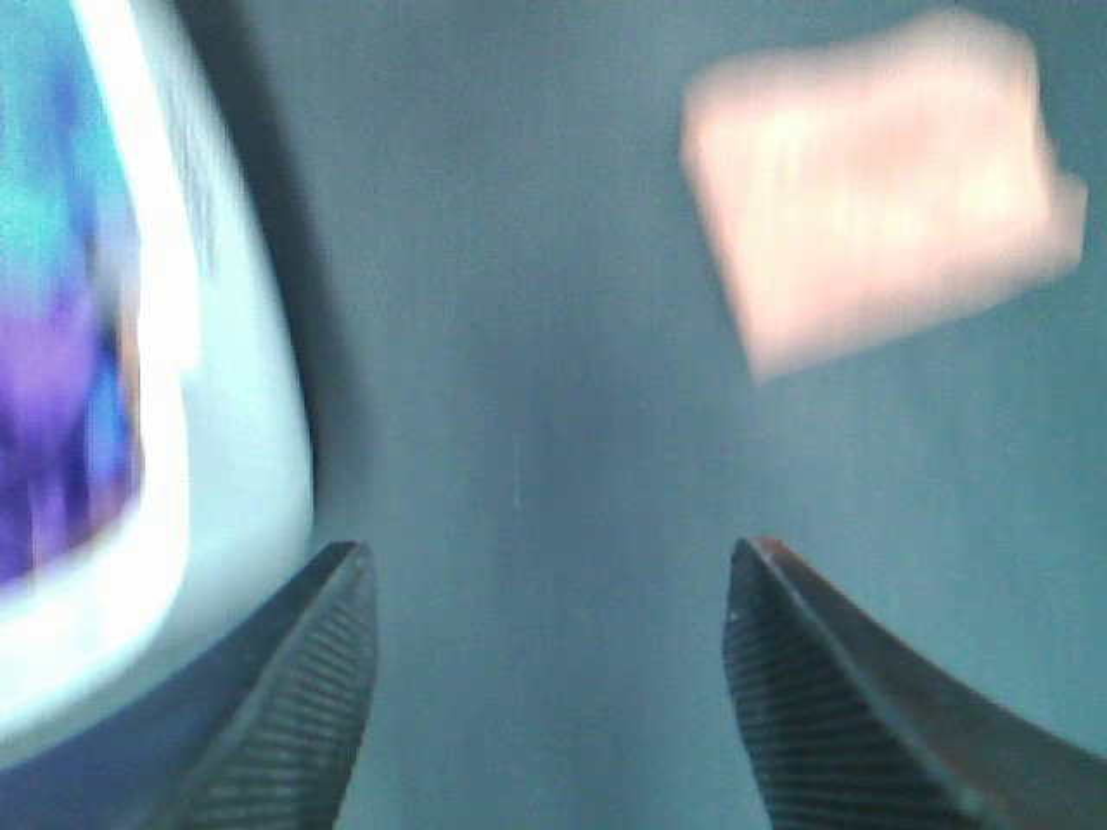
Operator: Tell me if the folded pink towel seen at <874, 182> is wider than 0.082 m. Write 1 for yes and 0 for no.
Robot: 1
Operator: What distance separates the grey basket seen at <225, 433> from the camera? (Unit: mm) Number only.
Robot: 310
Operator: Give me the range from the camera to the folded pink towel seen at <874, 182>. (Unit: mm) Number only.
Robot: 458
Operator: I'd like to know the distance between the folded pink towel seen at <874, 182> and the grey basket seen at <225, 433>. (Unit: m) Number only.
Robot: 0.348
